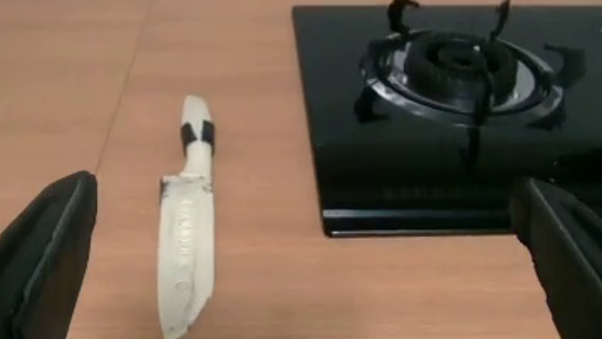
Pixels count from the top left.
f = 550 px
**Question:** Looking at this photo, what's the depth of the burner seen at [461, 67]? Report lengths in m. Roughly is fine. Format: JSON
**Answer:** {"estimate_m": 0.57}

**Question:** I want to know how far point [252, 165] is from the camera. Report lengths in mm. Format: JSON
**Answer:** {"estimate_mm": 480}

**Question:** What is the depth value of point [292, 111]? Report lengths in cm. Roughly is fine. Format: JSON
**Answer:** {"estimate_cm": 54}

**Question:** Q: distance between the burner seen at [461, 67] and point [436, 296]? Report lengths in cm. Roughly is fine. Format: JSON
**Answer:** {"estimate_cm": 27}

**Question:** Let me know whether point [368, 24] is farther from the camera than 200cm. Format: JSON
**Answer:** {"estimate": false}

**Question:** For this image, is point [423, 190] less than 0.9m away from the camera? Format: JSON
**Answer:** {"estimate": true}

